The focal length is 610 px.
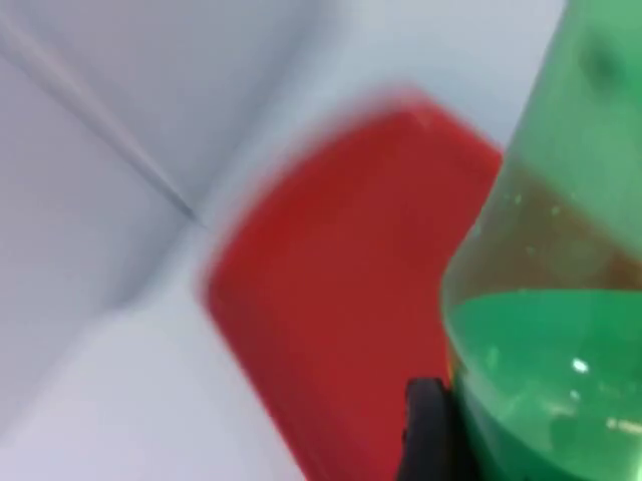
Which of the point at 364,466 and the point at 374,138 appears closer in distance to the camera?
the point at 364,466

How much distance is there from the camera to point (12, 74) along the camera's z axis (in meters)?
0.41

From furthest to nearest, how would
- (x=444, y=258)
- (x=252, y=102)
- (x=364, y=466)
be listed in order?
(x=252, y=102), (x=444, y=258), (x=364, y=466)

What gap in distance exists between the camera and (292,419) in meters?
0.43

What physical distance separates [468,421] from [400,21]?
20.78 inches

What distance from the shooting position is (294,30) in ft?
2.01

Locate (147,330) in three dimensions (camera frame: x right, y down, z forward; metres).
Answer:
(-0.150, 0.067, 0.525)

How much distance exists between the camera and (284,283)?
19.48 inches

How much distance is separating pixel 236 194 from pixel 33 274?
18.0 centimetres

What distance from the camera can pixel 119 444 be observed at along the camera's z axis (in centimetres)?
48.2

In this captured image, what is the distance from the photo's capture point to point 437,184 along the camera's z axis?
0.48m

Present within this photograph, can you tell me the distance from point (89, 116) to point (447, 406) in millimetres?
438

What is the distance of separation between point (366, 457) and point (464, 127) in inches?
10.41

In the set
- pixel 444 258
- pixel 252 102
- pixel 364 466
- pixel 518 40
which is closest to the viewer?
pixel 364 466

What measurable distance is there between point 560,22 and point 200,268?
0.36 metres

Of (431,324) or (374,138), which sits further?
(374,138)

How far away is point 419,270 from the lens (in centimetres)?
45.7

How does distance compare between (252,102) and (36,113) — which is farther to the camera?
(252,102)

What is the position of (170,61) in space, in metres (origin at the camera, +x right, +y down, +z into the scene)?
(-0.127, -0.156, 0.508)

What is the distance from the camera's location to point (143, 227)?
0.55m

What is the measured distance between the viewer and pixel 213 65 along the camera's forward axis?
1.790 ft

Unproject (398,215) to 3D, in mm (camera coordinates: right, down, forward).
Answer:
(58, -28, 483)

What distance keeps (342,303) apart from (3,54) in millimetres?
287
